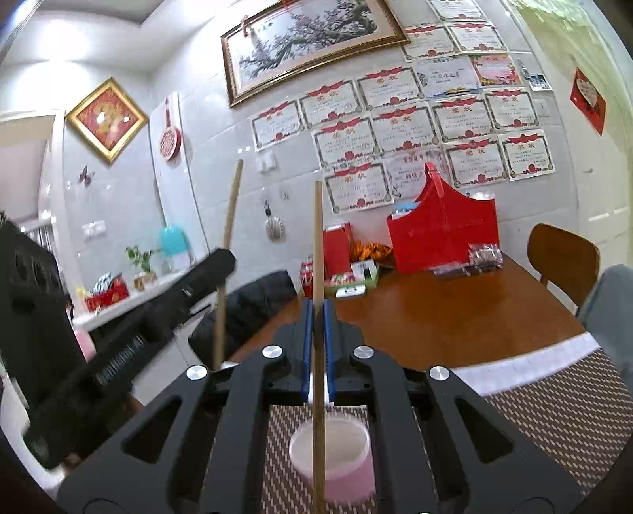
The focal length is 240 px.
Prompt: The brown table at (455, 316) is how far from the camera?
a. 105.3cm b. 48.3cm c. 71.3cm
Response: b

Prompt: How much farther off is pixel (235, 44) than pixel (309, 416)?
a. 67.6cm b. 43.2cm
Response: a

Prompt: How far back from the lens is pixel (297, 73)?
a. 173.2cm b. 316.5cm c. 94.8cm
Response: c

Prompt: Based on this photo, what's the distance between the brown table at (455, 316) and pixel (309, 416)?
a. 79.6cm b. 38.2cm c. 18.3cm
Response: b

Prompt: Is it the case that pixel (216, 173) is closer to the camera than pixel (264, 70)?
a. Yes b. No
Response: b

